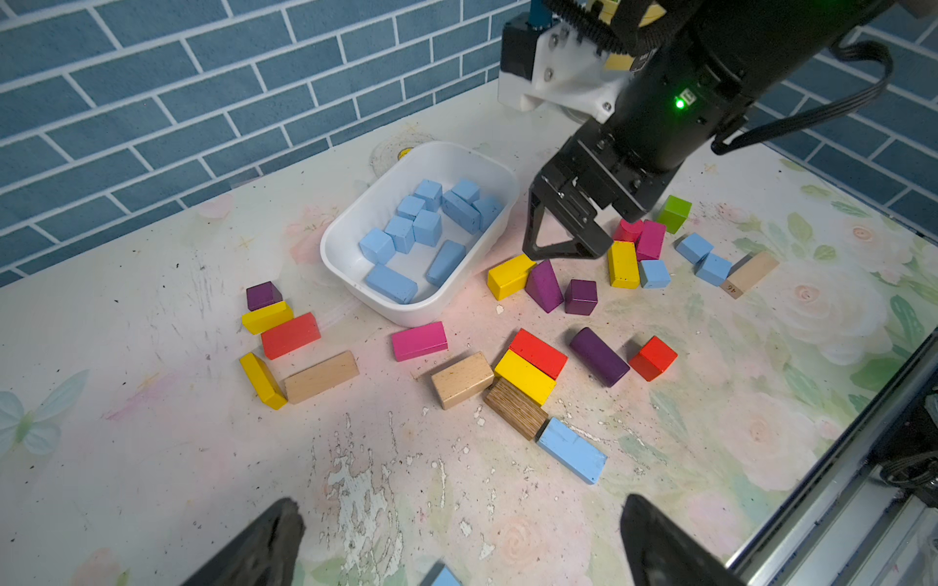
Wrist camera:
### In the horizontal range covered by the yellow rectangular brick at (x=265, y=318) and the blue block at (x=558, y=440), is the blue block at (x=558, y=440) at the left or right end?
A. left
B. right
B

### If the yellow rectangular brick at (x=265, y=318) were nudged slightly rightward in the image, would it get farther sideways from the purple wooden cylinder at (x=591, y=348)?
A. no
B. yes
A

